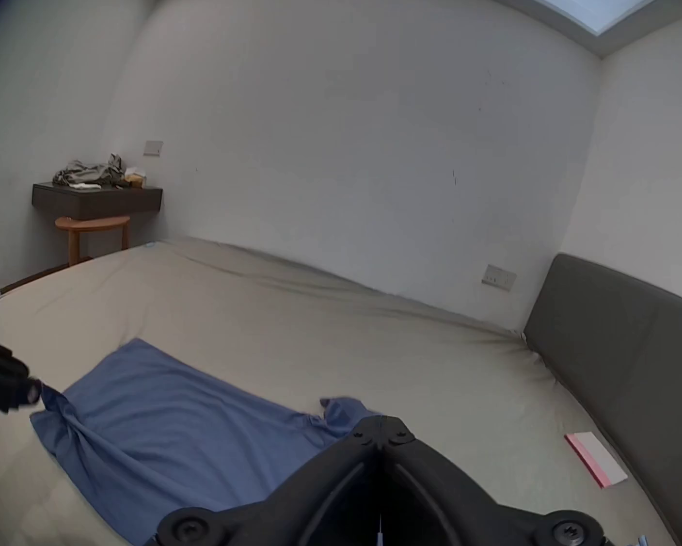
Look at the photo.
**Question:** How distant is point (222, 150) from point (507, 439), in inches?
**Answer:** 68.7

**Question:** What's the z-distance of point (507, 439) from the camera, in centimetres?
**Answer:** 48.5

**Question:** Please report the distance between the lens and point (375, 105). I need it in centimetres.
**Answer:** 118.7

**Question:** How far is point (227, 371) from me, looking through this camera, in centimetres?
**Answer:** 55.3

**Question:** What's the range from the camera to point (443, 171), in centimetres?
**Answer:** 119.8

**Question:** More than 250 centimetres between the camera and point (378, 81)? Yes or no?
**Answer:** No.

